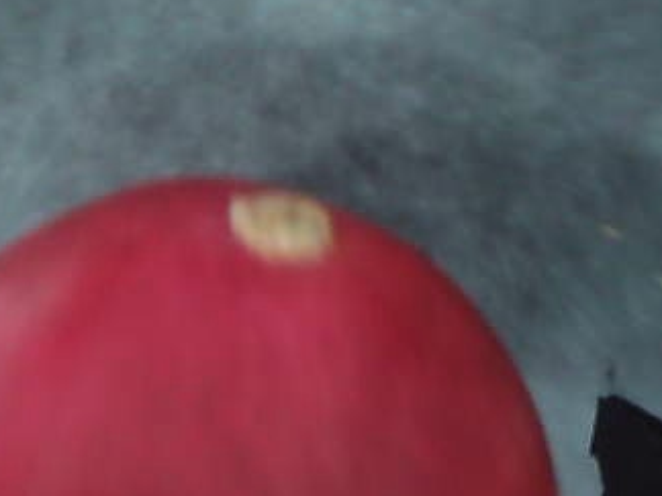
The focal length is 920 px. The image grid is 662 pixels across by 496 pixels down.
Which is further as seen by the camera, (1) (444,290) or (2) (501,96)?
(2) (501,96)

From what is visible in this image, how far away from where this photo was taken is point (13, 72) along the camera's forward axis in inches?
5.65

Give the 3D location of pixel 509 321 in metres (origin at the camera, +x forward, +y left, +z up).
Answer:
(0.139, -0.026, -0.011)

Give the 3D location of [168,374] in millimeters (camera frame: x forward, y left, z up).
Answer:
(81, 14, -11)

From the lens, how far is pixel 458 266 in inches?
5.46

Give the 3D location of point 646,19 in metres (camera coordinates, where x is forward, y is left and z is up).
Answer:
(0.127, -0.042, 0.031)

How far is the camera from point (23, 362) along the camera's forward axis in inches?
3.25

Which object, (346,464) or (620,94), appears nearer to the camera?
(346,464)

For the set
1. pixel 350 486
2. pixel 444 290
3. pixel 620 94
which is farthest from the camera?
pixel 620 94

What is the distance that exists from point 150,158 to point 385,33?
41 millimetres

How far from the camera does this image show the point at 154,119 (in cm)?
14.1

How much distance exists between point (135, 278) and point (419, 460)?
31 millimetres

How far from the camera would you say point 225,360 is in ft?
0.272

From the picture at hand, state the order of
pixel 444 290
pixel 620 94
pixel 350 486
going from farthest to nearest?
pixel 620 94 → pixel 444 290 → pixel 350 486

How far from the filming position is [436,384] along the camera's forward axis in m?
0.090

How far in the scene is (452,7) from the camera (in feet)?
0.428

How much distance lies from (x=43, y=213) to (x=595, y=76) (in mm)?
87

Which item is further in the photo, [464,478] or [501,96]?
[501,96]

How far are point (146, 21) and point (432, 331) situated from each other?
0.073 meters

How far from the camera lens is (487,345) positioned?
10.1 cm

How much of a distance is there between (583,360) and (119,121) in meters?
0.079

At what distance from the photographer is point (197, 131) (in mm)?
141
